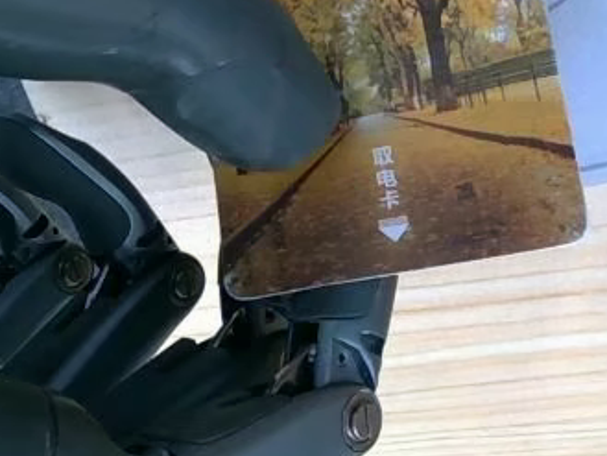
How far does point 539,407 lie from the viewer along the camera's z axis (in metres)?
0.245

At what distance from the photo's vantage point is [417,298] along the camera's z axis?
8.97 inches

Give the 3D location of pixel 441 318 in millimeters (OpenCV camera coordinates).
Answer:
(40, 26, 231)

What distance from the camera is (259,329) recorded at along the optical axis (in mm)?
142

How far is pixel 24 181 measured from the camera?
0.160 metres

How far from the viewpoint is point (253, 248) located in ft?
0.438

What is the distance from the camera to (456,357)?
23.7 centimetres

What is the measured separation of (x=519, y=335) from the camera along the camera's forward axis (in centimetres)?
23.1

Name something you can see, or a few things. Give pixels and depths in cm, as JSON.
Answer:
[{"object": "ID card", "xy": [397, 30], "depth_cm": 13.1}]

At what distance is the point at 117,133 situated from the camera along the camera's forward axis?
215 millimetres
